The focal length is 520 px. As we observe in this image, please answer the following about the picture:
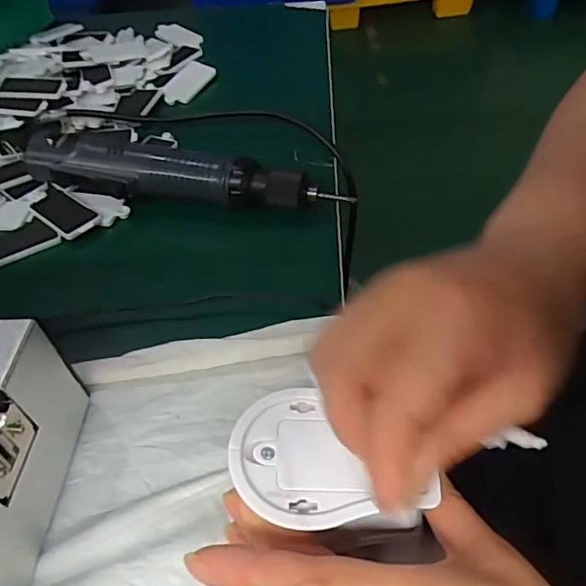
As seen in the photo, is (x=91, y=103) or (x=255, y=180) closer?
(x=255, y=180)

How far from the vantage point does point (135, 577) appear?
0.800ft

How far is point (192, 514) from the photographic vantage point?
0.873 ft

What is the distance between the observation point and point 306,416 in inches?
9.53

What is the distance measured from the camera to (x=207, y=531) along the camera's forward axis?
0.842 feet

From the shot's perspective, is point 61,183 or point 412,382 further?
point 61,183

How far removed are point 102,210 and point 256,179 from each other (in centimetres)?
12.8

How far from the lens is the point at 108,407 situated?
1.015 ft

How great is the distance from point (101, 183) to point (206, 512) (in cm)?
26.8

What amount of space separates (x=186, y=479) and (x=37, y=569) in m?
0.078

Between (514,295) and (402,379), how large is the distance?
0.049 meters

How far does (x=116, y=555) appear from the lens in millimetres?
252

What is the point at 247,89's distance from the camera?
0.576 metres

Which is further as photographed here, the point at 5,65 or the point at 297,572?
the point at 5,65

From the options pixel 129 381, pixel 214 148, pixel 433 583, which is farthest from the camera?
pixel 214 148

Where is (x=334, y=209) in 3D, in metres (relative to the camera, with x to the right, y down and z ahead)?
(0.031, -0.064, 0.398)

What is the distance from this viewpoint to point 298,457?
23.0 centimetres

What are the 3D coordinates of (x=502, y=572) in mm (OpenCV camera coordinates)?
(80, 107, 201)

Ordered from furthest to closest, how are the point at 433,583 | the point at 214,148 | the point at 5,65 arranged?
the point at 5,65, the point at 214,148, the point at 433,583

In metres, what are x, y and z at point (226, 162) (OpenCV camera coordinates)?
(-0.050, -0.099, 0.396)

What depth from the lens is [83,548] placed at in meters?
0.254

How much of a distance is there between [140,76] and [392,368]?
0.486 metres

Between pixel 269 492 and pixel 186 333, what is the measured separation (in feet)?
0.807
